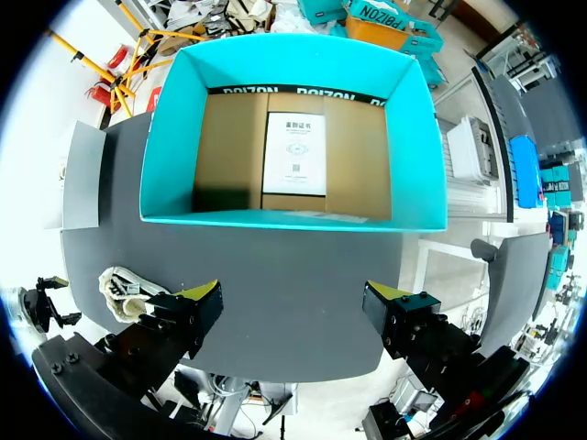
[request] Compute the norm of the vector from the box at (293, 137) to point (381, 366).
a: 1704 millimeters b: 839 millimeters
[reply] a
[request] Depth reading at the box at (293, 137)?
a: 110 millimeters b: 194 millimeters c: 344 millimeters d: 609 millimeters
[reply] c
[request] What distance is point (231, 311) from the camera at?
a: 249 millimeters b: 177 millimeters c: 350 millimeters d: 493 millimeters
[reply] c
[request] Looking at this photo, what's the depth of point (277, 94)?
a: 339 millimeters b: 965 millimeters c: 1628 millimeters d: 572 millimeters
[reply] a
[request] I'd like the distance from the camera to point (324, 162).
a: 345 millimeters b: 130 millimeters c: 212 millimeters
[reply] a
